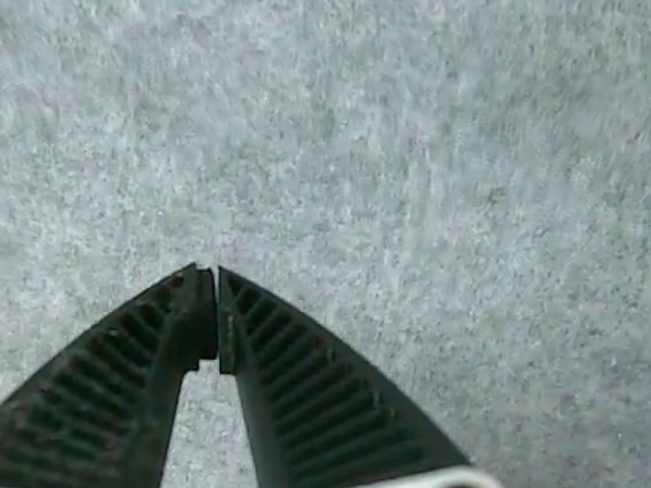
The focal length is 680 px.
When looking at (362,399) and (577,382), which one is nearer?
(362,399)

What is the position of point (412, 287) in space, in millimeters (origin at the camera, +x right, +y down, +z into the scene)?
(31, 15, 247)

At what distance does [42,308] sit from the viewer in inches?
9.52

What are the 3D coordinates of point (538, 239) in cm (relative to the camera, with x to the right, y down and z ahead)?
(7.3, -0.2, 24.4)

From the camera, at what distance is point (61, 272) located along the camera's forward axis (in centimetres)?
23.8

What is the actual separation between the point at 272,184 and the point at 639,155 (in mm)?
123

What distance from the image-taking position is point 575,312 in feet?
0.828

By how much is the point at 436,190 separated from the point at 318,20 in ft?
0.230

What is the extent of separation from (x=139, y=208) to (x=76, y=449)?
155mm

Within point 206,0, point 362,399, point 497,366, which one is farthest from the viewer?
point 497,366

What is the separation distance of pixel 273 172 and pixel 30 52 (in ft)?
0.300

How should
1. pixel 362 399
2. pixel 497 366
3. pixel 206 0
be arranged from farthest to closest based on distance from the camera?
pixel 497 366
pixel 206 0
pixel 362 399

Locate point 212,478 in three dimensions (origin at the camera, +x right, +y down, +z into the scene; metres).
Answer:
(-0.043, 0.089, 0.264)

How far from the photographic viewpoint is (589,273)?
0.815ft

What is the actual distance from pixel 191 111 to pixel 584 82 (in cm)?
13.0

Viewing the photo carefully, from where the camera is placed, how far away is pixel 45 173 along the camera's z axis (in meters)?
0.228

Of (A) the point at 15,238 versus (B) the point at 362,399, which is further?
(A) the point at 15,238

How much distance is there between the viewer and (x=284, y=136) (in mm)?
229

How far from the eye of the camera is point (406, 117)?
0.229 metres

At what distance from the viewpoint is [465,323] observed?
0.825ft

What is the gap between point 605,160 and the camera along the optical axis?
23.7cm

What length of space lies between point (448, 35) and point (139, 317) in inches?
6.02
